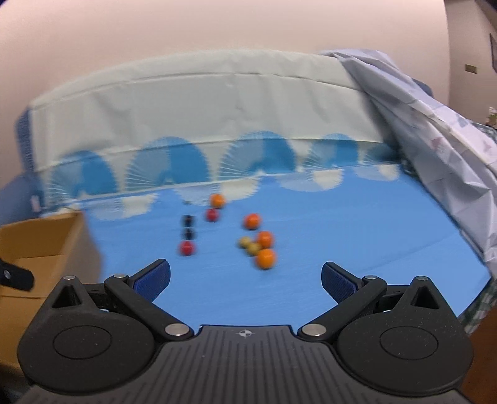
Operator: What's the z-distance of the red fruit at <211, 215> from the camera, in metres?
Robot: 0.553 metres
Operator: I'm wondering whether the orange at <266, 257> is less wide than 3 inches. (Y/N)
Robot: Y
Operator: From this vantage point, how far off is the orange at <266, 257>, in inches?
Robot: 16.6 inches
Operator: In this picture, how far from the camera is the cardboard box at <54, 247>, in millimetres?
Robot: 388 millimetres
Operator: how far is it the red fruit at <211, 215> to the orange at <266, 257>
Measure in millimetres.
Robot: 193 millimetres
